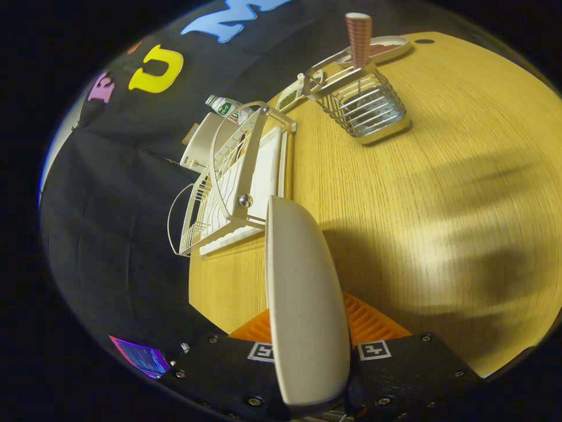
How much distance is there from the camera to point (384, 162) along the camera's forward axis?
0.536 feet

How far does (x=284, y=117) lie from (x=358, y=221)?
0.899ft

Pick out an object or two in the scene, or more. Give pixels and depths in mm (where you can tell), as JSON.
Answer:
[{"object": "wire basket", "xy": [366, 105]}, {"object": "plate", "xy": [305, 305], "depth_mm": 71}, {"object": "checked handle", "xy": [359, 38]}, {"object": "bare tabletop", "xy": [469, 193], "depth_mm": 88}, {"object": "dish rack", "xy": [235, 181]}, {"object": "bottle", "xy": [223, 106], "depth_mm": 423}]

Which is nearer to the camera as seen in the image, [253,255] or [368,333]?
[368,333]

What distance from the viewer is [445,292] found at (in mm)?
81

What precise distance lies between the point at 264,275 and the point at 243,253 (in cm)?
8.2

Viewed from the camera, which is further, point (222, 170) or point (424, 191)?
point (222, 170)

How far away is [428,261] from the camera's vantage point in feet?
0.33

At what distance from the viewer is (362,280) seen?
0.14m

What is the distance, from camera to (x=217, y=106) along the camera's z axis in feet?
1.39

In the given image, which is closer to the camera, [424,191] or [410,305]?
[410,305]

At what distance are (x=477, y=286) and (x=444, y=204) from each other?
3.00 inches

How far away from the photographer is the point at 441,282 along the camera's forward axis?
3.42 inches

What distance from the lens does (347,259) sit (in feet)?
0.53

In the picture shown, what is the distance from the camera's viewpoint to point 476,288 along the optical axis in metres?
0.06

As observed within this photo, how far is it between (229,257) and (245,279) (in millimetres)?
95

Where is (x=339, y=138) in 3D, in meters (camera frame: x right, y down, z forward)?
(0.074, -0.114, 0.234)

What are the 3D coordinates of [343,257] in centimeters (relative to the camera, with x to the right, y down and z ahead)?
(5.6, 4.9, 16.5)
